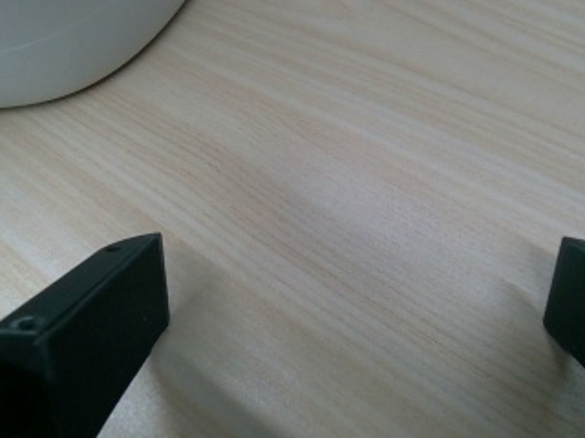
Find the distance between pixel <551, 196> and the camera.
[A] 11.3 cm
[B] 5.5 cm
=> [A]
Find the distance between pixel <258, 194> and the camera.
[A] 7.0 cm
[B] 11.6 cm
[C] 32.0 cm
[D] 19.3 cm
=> [B]
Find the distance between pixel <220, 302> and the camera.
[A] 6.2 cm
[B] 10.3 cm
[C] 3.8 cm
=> [B]
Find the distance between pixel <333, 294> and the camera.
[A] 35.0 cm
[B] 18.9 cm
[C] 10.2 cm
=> [C]
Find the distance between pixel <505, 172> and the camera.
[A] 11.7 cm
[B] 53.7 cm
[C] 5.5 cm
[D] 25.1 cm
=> [A]
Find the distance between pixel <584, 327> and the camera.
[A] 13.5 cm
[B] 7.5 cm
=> [B]
